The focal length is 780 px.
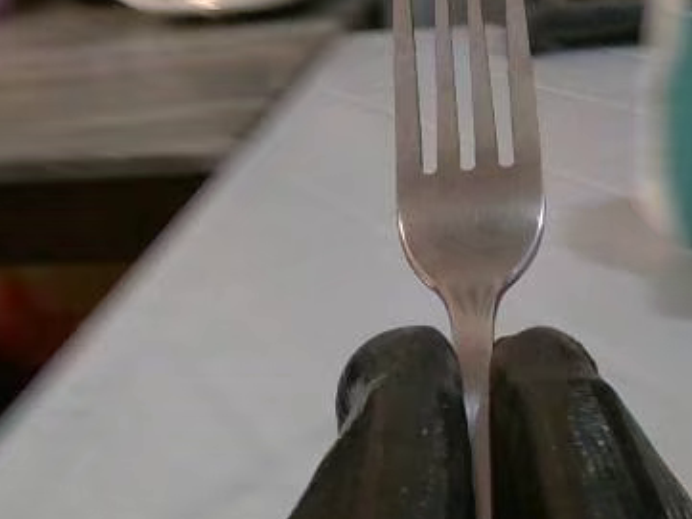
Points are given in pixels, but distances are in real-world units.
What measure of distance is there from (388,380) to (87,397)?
231 mm

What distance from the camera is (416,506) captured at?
0.06 meters

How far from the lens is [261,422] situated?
26.1 centimetres

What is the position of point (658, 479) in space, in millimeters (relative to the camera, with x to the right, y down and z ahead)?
(27, 19, 63)

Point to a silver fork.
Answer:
[462, 179]

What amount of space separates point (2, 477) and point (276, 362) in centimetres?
9.8

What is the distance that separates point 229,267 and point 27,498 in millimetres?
156

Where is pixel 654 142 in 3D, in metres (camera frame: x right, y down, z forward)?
(0.122, -0.046, 0.304)

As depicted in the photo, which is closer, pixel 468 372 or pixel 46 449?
pixel 468 372

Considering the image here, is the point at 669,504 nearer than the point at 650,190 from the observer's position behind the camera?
Yes

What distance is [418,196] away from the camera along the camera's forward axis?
0.403 feet

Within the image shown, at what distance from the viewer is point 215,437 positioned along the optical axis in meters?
0.26

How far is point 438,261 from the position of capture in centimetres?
11.6

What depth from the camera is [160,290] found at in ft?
1.18

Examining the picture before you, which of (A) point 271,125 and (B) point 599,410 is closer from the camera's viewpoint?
(B) point 599,410

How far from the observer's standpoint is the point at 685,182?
0.28 m

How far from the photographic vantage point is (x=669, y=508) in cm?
6.0
